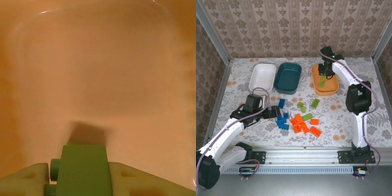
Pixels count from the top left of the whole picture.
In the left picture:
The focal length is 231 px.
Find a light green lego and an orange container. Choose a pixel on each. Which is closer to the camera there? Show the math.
Light green lego: pixel (83, 178), depth ~ 8.0 cm
Orange container: pixel (119, 64), depth ~ 18.7 cm
Comparison: 8.0 < 18.7
Closer: light green lego
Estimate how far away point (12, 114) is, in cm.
18.7
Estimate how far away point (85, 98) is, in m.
0.19
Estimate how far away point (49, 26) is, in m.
0.19
